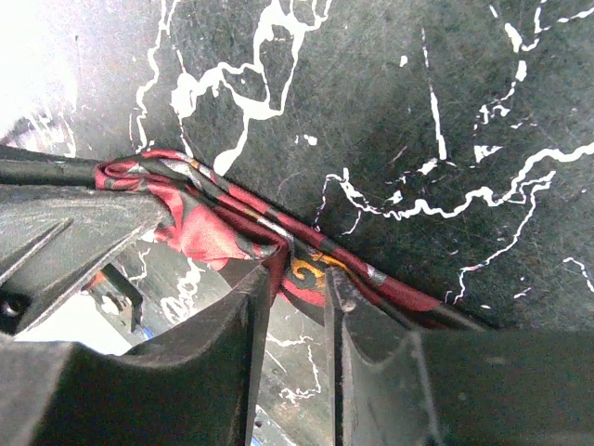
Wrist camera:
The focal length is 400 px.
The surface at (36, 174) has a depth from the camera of 0.161 m.
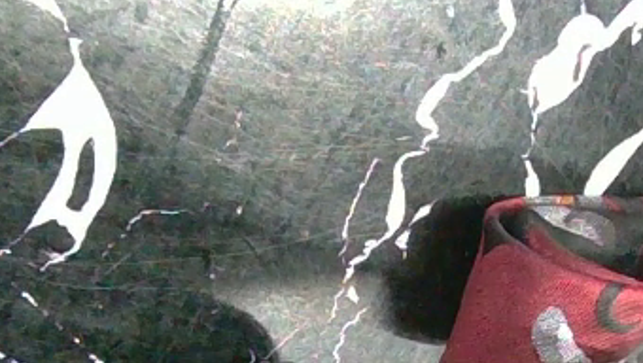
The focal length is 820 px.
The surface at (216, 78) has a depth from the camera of 0.132 m.
